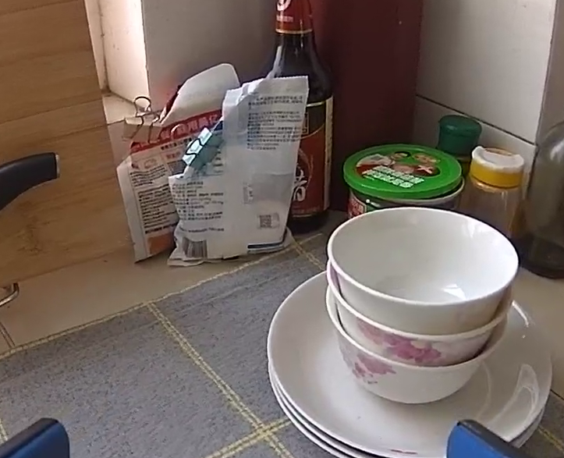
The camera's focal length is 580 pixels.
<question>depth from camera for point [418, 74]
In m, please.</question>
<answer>Looks like 0.589 m.</answer>
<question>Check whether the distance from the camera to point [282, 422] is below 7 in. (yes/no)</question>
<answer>No</answer>
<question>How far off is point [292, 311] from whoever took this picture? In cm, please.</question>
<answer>Point [292, 311] sits about 38.6 cm away.</answer>
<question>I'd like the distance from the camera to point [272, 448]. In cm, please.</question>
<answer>Around 33.8 cm.</answer>
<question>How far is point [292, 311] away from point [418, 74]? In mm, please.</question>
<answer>The distance is about 329 mm.</answer>
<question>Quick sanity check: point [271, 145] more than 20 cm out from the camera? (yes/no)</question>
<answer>Yes</answer>
